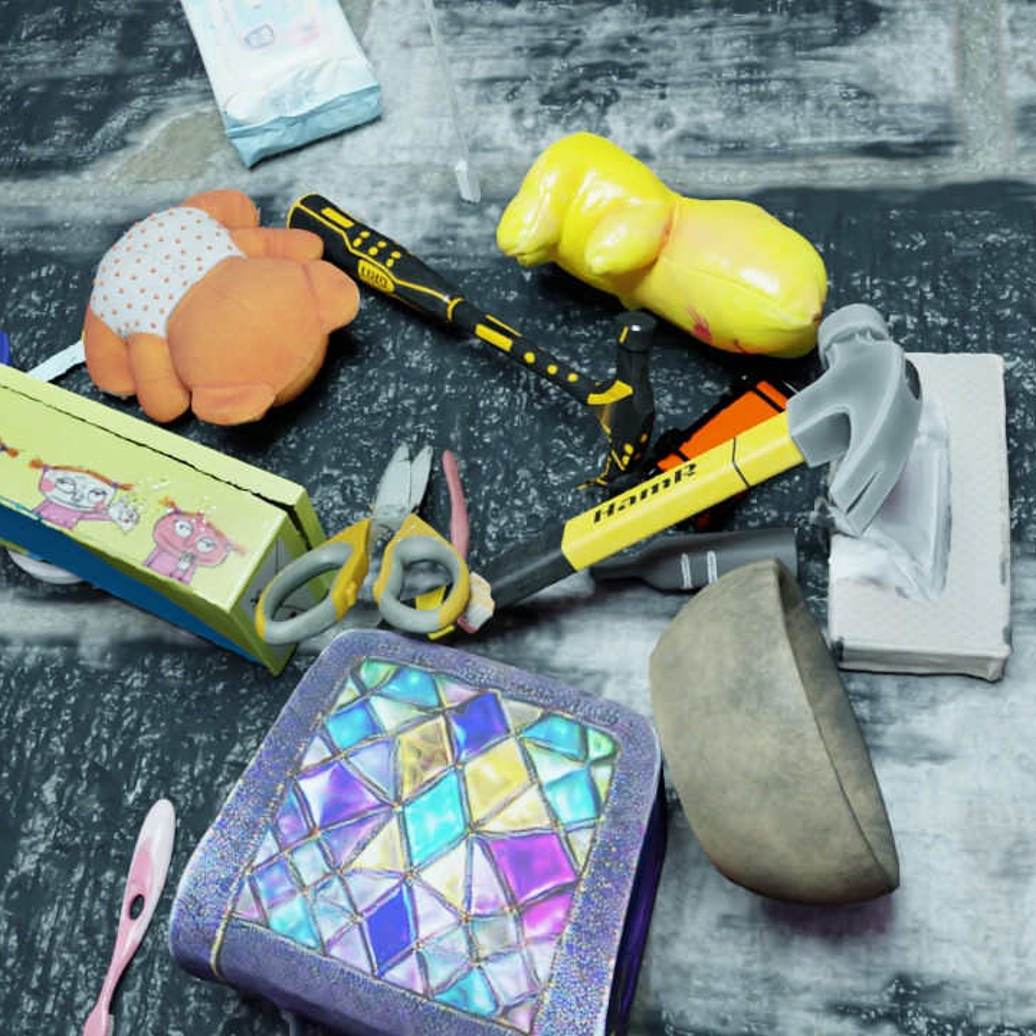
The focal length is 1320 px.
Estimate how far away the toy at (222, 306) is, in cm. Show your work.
Edge pixels: (88, 306), (359, 306)
True size parallel to the image plane ≈ 17.3 cm
Size in pixels = 359 - 88 = 271 px
Depth = focal length × true size / size in pixels = 1320 × 17.3 / 271 = 84.3 cm
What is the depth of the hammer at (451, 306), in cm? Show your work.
Edge pixels: (304, 195), (625, 473)
True size parallel to the image plane ≈ 26.2 cm
Size in pixels = √((625 - 304)² + (473 - 195)²) = 425 px
Depth = focal length × true size / size in pixels = 1320 × 26.2 / 425 = 81.4 cm
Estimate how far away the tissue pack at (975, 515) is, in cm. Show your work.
Edge pixels: (924, 352), (922, 673)
True size parallel to the image plane ≈ 17.3 cm
Size in pixels = √((924 - 922)² + (673 - 352)²) = 321 px
Depth = focal length × true size / size in pixels = 1320 × 17.3 / 321 = 71.1 cm
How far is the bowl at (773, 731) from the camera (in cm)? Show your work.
Edge pixels: (720, 579), (839, 905)
True size parallel to the image plane ≈ 16.4 cm
Size in pixels = √((839 - 720)² + (905 - 579)²) = 347 px
Depth = focal length × true size / size in pixels = 1320 × 16.4 / 347 = 62.4 cm
